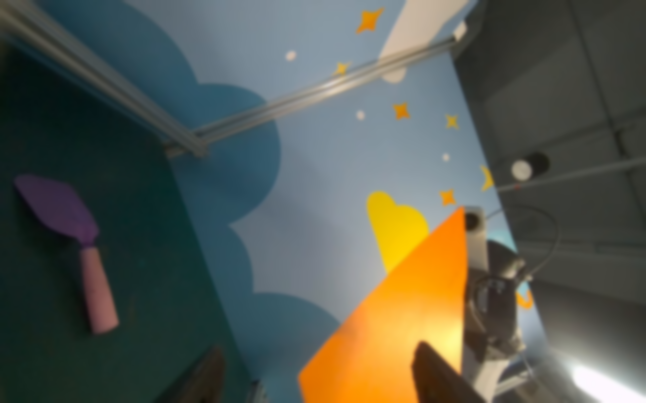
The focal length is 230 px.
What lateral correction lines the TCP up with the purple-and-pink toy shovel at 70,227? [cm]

29.7 centimetres to the left.

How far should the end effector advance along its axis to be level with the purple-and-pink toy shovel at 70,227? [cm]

I'd say 18.0 centimetres.

